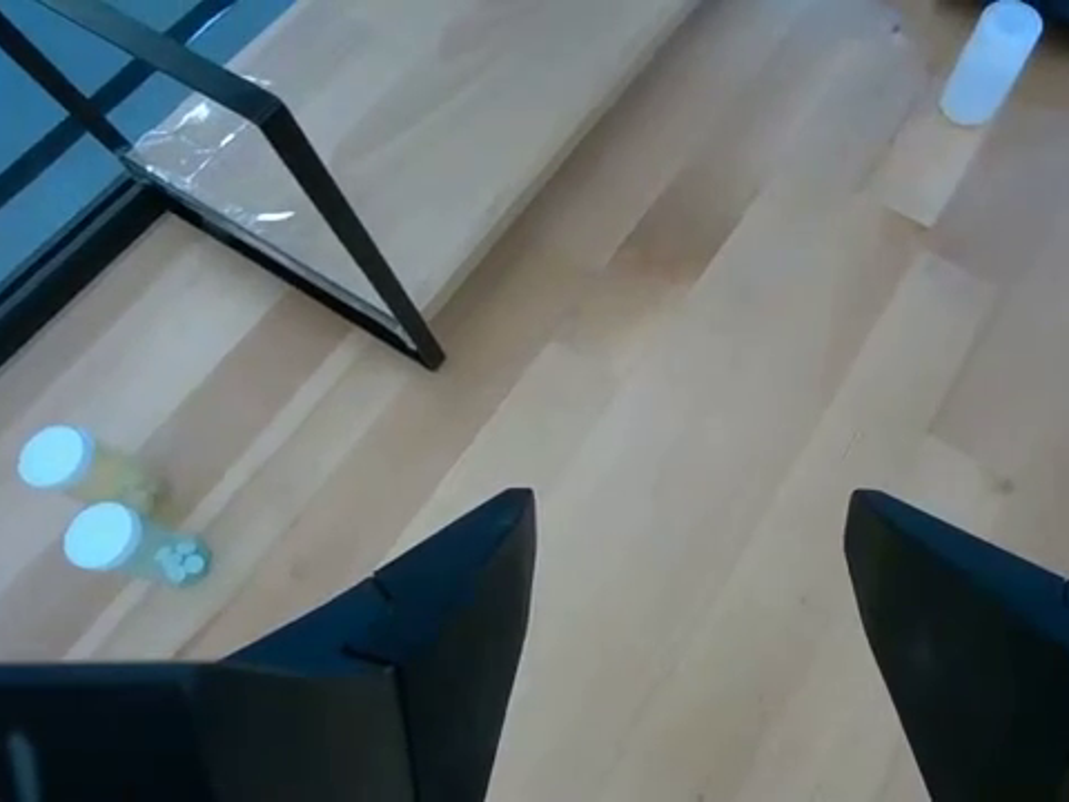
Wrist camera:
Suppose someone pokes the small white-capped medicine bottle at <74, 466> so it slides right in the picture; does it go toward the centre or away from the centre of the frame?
toward the centre
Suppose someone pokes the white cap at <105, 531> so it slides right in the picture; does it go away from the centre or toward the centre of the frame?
toward the centre
